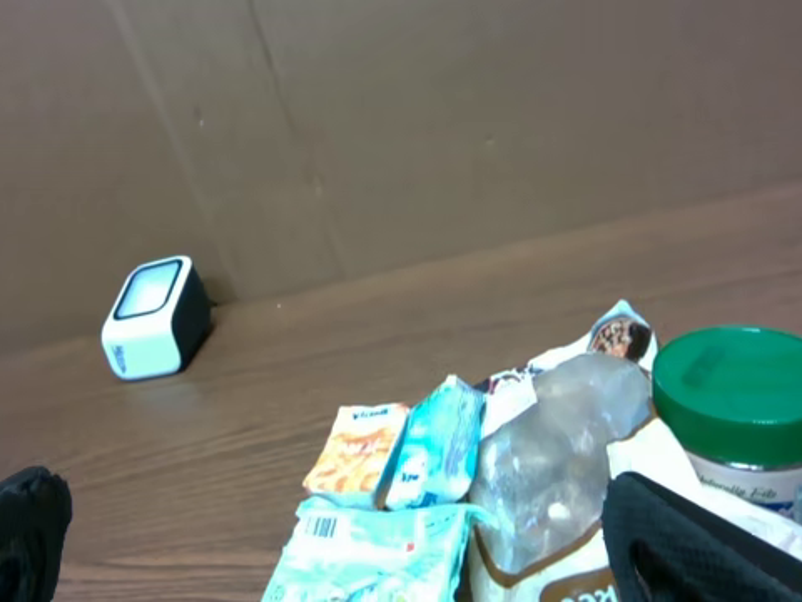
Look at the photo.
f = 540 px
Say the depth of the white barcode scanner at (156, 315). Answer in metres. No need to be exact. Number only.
0.56

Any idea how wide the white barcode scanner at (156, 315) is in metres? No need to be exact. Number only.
0.13

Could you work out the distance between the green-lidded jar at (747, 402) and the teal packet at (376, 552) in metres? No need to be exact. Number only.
0.18

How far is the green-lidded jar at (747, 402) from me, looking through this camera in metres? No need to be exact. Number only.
0.21

